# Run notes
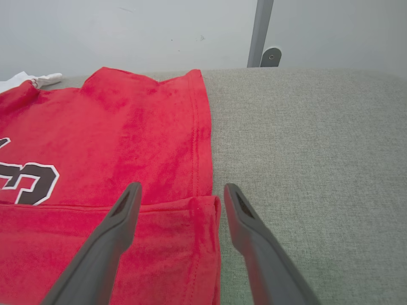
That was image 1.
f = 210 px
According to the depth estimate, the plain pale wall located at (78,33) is 16 inches from the camera.
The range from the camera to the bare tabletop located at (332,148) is 8 inches.
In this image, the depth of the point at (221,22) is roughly 16 inches.
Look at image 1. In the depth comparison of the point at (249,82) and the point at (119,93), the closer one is the point at (119,93).
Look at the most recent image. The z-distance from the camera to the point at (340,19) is 19 inches.
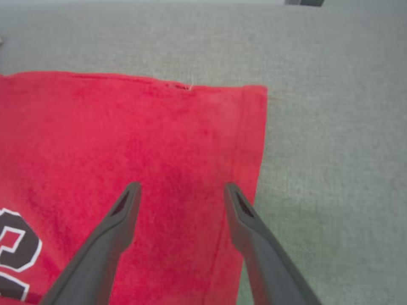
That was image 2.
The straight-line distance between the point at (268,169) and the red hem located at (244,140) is 1 inch.
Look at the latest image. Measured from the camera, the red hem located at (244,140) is 6 inches away.
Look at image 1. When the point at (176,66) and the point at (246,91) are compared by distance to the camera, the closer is the point at (246,91).
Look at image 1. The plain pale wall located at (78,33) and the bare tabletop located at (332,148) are 20 inches apart.
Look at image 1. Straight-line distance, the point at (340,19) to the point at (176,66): 15 inches.
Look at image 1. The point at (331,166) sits 8 inches from the camera.
